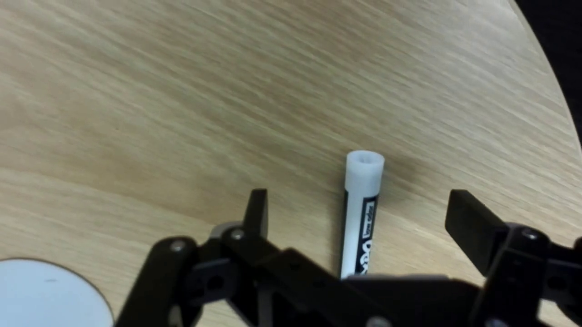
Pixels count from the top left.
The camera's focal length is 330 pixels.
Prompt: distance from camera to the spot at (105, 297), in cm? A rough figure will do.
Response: 21

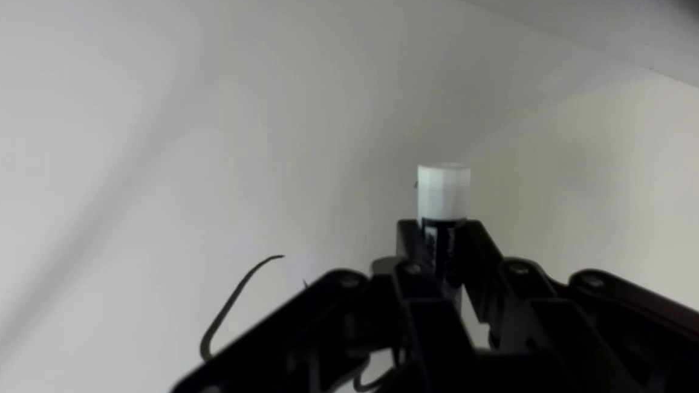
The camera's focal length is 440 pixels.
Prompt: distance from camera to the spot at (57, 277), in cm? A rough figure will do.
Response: 26

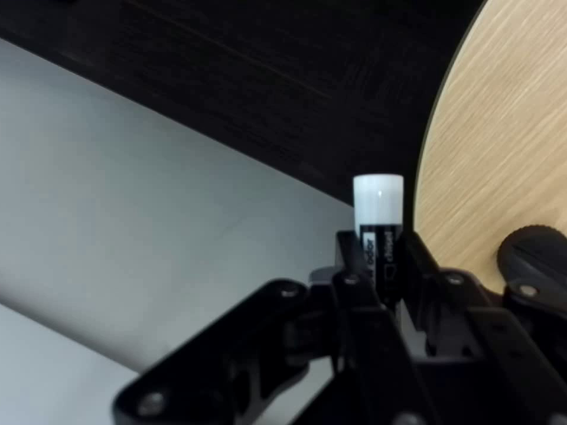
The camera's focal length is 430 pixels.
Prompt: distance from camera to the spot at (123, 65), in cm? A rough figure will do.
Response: 122

